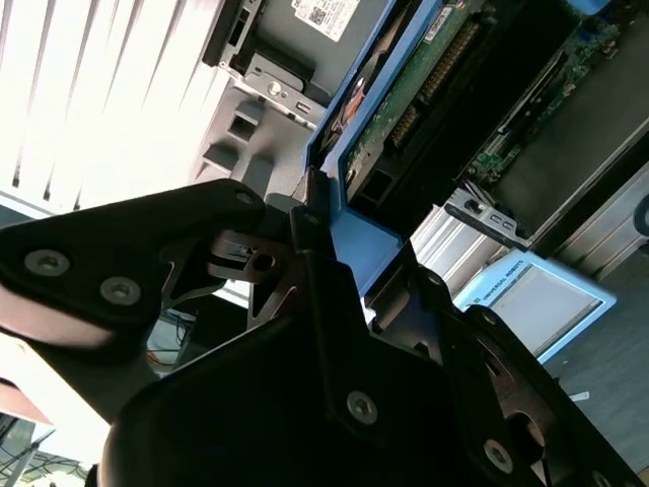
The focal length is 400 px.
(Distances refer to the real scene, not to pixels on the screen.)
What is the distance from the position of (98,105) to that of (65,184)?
12.8cm

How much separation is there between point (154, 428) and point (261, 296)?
0.057 meters

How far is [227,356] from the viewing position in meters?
0.069

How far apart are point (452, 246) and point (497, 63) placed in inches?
19.66

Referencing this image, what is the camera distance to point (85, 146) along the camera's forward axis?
50.5 centimetres

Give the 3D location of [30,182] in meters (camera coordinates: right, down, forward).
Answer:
(-0.391, -0.079, 0.531)

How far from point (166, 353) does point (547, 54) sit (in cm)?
173.7

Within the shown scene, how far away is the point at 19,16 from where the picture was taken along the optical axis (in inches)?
16.90

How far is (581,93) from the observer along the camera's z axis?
441 mm

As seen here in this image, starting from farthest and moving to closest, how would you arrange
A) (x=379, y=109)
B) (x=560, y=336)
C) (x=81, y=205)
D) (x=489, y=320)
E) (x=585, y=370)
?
(x=585, y=370), (x=560, y=336), (x=81, y=205), (x=379, y=109), (x=489, y=320)

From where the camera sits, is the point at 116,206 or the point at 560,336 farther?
the point at 560,336

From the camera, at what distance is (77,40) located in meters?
0.441

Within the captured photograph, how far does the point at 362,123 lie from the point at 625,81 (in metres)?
0.383

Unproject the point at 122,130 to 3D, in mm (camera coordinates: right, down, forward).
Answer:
(-250, -138, 495)

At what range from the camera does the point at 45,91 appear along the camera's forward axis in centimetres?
47.0

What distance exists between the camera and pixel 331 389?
0.066m

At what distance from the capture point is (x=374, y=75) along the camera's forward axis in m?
0.181

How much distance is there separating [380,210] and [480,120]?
4.0cm

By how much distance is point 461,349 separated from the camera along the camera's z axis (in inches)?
3.68

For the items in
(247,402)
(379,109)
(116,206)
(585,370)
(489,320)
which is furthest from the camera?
(585,370)

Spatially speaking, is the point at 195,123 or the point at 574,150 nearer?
the point at 574,150

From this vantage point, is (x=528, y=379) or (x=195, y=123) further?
(x=195, y=123)

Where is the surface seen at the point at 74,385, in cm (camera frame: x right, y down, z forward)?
(-3.9, 2.3, 6.2)
